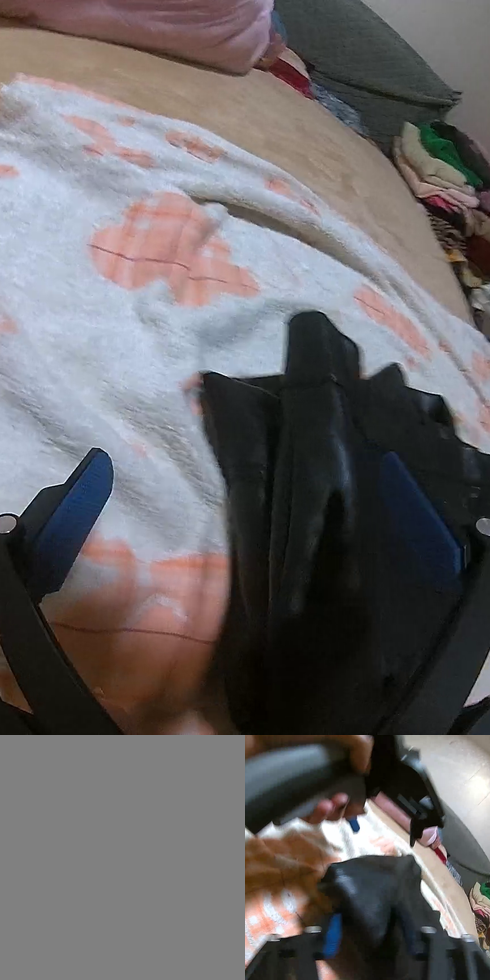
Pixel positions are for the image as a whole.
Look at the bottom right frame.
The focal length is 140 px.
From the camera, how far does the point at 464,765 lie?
1.549 meters

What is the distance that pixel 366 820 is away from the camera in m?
0.455

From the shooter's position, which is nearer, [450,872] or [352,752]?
[352,752]

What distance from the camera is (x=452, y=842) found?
1.679 m

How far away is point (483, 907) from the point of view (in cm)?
109.8

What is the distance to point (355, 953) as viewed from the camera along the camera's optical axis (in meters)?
0.132

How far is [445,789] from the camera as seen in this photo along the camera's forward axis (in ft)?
5.878

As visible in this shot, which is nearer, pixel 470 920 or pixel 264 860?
pixel 264 860

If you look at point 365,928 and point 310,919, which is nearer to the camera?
point 365,928

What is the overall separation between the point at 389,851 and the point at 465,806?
2.086 m

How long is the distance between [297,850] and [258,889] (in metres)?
0.083

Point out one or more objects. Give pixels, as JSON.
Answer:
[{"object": "garment", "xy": [372, 891]}]

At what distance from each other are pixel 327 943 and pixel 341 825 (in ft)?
0.881

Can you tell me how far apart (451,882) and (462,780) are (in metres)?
1.784

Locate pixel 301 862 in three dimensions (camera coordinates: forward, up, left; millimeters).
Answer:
(169, -5, 86)

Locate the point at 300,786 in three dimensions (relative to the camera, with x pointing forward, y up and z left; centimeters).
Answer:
(6.6, 4.0, 3.7)

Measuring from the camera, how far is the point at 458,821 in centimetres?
168.4

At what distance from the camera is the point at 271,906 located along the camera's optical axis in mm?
109
